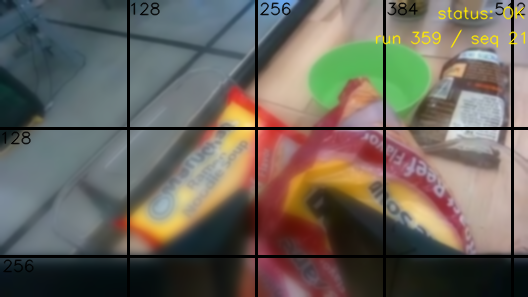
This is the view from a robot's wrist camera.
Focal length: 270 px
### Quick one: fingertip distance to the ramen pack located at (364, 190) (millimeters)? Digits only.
29

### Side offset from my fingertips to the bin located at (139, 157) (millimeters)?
121 left

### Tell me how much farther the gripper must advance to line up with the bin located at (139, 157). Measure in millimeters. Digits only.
121

